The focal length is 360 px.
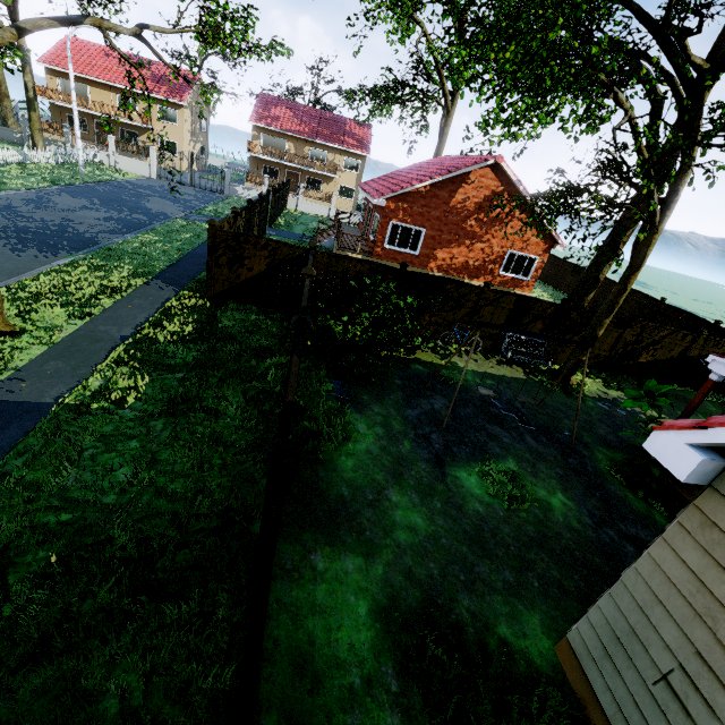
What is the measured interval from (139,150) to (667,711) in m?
51.0

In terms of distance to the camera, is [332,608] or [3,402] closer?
[332,608]

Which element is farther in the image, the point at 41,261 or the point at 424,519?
the point at 41,261

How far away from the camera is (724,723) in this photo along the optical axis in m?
3.01

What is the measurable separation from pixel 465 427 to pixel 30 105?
3848cm

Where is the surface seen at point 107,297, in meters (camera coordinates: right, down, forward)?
(-7.48, -1.91, 10.62)

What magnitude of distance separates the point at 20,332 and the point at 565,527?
12286mm

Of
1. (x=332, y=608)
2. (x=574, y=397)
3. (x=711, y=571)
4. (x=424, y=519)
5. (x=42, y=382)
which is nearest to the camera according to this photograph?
(x=711, y=571)

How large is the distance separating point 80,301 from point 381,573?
1062 centimetres

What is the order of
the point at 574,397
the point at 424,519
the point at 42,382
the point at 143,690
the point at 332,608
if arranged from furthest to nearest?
1. the point at 574,397
2. the point at 42,382
3. the point at 424,519
4. the point at 332,608
5. the point at 143,690

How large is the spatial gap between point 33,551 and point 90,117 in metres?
50.5

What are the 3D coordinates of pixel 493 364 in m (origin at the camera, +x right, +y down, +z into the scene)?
(4.61, 0.06, 12.78)

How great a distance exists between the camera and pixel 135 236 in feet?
55.1

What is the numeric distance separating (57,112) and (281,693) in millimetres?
54796

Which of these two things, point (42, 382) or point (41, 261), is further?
point (41, 261)

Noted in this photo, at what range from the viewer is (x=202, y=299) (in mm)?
11812

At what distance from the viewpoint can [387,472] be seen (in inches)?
267

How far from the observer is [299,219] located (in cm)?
3086

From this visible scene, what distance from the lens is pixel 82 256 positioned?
1298cm

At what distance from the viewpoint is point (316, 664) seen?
156 inches

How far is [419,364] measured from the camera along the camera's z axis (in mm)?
11227

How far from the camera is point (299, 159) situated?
129 feet

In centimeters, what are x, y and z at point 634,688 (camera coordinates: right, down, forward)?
(281, 336, 374)
